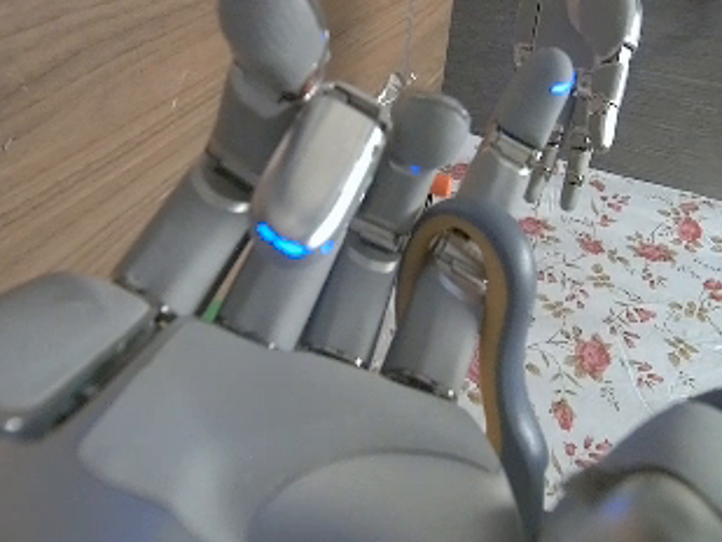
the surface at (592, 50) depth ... 15 inches
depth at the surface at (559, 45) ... 16 inches
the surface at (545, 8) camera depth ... 16 inches
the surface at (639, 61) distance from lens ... 69 inches
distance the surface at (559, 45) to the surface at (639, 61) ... 65 inches
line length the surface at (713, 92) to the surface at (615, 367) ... 55 inches
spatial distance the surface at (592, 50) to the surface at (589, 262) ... 27 inches
